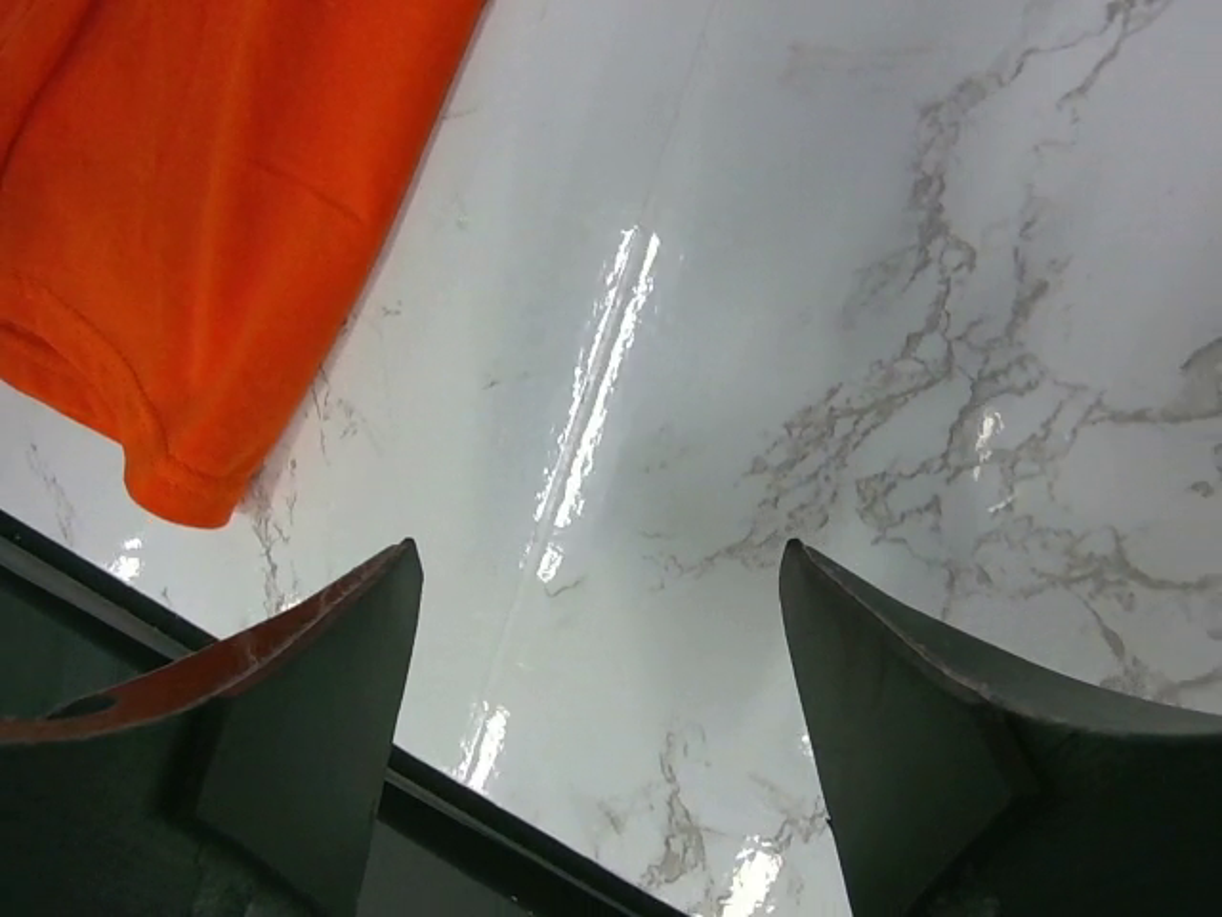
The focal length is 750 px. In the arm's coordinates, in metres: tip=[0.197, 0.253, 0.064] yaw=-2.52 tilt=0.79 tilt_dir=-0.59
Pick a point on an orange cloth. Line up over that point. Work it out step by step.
Orange cloth: pixel (210, 157)
Spot straight below the gripper: (667, 510)
Gap right in the picture ~ -0.137 m
Gap up in the picture ~ 0.101 m
Picture right, in the arm's axes = (cos(yaw), sin(yaw)) = (cos(-2.52), sin(-2.52)) = (-0.813, -0.582)
Picture up, in the arm's axes = (-sin(yaw), cos(yaw)) = (0.582, -0.813)
Move = gap right * picture right + gap up * picture up = -0.137 * (-0.813, -0.582) + 0.101 * (0.582, -0.813) = (0.170, -0.002) m
Goal = tip + move = (0.197, 0.253) + (0.170, -0.002) = (0.367, 0.251) m
Length of the move = sqrt(0.170**2 + (-0.002)**2) = 0.170 m
Lined up before the move (within 0.02 m)? 0.170 >= 0.02, so no
